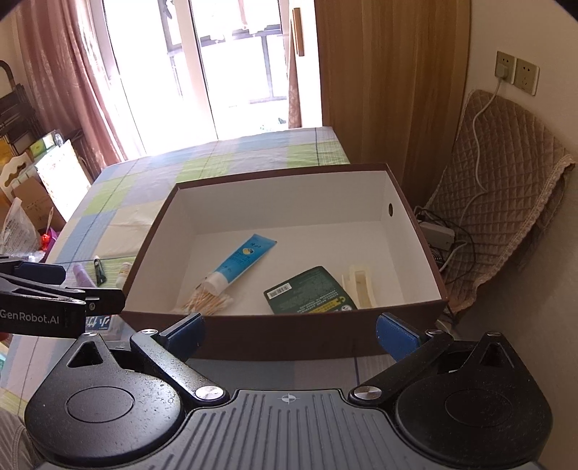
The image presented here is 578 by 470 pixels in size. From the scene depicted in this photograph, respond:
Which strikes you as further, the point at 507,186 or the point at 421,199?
the point at 421,199

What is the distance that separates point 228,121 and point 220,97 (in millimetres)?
398

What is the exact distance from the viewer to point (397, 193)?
345 millimetres

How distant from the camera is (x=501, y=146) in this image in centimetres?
50.6

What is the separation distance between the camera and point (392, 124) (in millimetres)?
766

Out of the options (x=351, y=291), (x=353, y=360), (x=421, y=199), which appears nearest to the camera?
(x=353, y=360)

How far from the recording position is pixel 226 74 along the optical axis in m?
2.591

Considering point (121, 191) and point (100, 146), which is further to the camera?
point (100, 146)

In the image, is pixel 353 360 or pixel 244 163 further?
pixel 244 163

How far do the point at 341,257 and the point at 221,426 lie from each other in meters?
0.387

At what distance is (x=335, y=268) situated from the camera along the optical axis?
0.406 meters

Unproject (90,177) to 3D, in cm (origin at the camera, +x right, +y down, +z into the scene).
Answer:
(-129.4, -48.0, 137.6)

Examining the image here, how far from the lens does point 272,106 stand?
9.487 ft

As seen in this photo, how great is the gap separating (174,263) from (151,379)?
369 mm

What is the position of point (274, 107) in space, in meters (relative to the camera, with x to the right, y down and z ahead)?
(-0.165, -1.677, 2.868)

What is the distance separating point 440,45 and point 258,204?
0.765 meters

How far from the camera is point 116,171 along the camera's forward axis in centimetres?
75.6

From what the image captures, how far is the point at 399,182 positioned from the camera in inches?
37.06

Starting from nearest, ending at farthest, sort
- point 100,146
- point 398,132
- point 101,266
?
point 101,266 < point 398,132 < point 100,146

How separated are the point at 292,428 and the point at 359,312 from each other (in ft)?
0.613

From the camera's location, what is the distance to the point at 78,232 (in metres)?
0.559

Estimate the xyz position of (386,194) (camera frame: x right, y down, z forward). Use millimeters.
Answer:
(154, -88, 398)

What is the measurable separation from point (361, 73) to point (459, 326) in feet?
3.035
